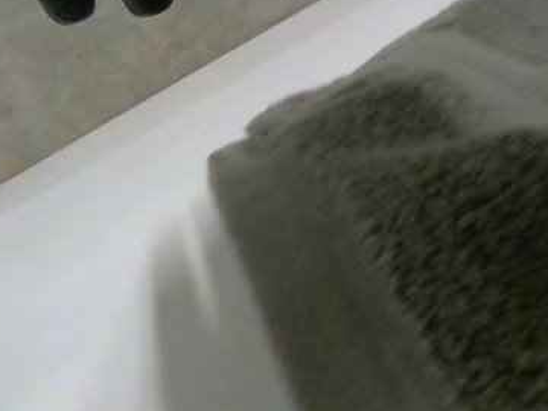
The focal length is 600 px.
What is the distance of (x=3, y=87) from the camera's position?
0.573 m

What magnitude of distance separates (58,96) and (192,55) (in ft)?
0.441

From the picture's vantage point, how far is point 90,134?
0.592m

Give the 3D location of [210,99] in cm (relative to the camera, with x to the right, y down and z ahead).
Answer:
(-4.9, -8.4, 47.3)

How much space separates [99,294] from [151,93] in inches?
14.55

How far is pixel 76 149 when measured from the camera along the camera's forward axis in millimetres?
561

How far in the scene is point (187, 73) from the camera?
0.604m

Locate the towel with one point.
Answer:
(515, 299)

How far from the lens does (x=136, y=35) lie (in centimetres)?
58.2

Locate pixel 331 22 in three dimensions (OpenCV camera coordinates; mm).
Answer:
(49, -157, 500)

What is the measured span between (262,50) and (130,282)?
321 millimetres

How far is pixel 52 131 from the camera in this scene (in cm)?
59.7

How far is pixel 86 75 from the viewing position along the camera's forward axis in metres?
0.585

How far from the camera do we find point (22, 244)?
392mm
